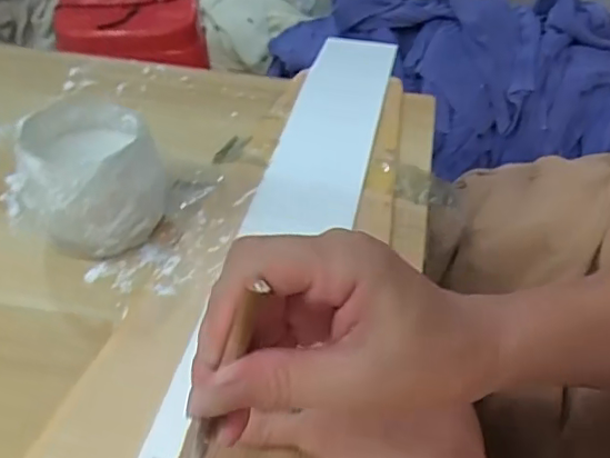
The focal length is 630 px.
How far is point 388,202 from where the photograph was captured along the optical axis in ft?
1.59

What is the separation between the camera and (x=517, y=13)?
116.1cm

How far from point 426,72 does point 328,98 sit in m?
0.56

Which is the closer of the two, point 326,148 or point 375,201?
point 375,201

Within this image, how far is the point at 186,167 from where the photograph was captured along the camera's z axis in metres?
0.51

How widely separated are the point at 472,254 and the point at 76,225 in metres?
0.34

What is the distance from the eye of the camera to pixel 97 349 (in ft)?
1.26

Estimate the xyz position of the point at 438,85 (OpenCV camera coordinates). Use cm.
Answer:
(23.3, -25.2, 109.3)

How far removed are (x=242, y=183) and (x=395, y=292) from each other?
0.929ft

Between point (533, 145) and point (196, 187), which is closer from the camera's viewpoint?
point (196, 187)

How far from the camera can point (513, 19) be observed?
1.15 meters

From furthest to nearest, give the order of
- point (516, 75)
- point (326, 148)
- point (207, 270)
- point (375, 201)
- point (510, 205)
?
point (516, 75) > point (510, 205) > point (326, 148) > point (375, 201) > point (207, 270)

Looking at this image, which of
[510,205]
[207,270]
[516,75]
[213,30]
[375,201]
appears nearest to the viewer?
[207,270]

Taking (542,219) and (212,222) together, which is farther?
(542,219)

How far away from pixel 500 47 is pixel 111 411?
980 mm

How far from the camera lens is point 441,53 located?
1.09 metres

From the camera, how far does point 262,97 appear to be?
584mm

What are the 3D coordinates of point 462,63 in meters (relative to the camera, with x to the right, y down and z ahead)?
(0.276, -0.289, 1.093)

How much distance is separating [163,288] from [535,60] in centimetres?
92.4

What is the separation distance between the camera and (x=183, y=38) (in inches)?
48.28

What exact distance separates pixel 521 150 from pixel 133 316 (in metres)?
0.89

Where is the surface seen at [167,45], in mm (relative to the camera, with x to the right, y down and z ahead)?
(-261, -350, 1219)

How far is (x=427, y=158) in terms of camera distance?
52.3 centimetres
